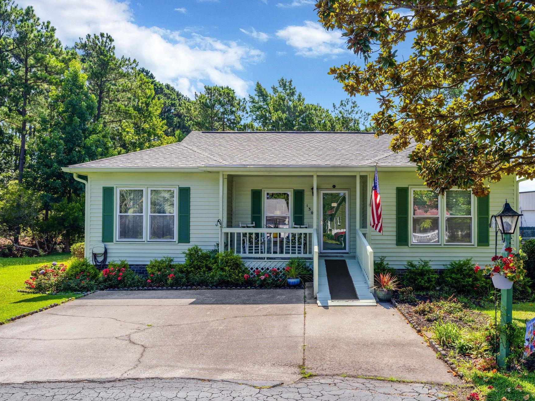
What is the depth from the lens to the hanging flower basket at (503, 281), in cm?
442.6
